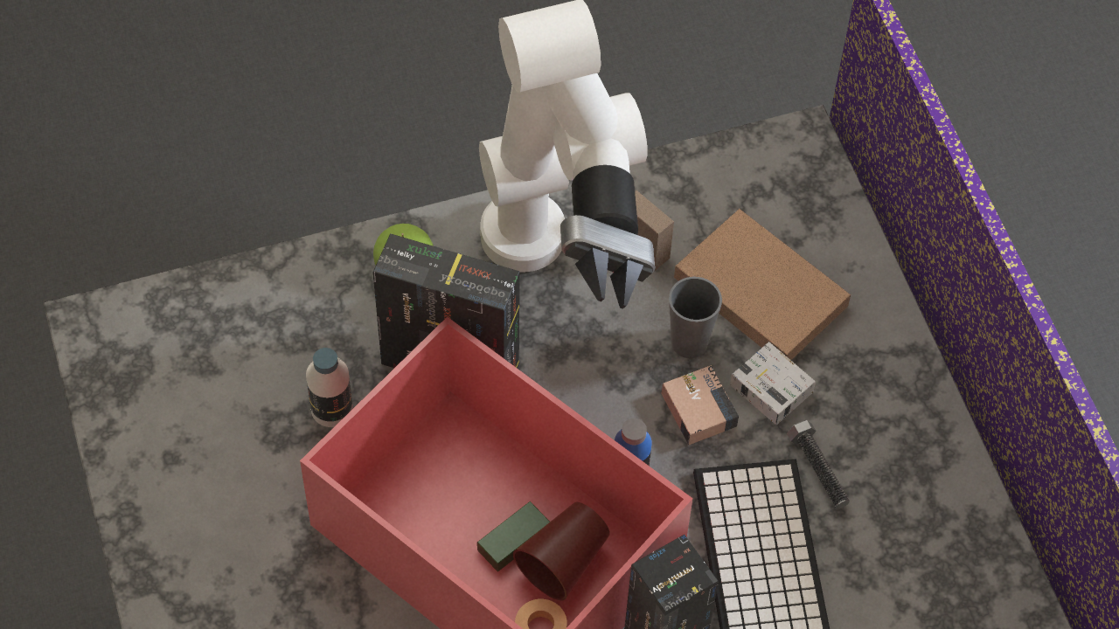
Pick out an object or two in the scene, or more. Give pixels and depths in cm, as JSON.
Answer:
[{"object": "cup", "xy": [562, 550], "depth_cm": 269.2}, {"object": "box", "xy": [441, 293], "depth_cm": 271.6}]

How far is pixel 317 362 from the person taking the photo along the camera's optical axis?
9.077ft

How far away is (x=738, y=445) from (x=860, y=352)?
0.216 meters

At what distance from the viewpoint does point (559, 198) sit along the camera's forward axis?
3.055 meters

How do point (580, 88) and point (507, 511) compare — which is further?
point (507, 511)

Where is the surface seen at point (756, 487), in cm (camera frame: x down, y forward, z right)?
(21.5, 281.4, 24.5)

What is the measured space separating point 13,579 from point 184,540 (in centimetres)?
86.3

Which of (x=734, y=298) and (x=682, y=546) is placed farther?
(x=734, y=298)

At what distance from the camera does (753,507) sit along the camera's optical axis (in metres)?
2.803

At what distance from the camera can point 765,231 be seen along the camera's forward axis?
299.7 centimetres

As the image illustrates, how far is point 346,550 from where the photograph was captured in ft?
9.072

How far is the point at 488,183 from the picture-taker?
2.890m

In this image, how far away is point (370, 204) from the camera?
3.918 meters

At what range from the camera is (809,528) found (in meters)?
2.790

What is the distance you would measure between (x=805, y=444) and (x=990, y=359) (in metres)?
0.253

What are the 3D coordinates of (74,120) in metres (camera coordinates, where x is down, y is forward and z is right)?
(-0.342, 3.998, -0.855)

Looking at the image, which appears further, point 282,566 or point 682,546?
point 282,566

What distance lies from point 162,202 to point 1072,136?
5.264ft
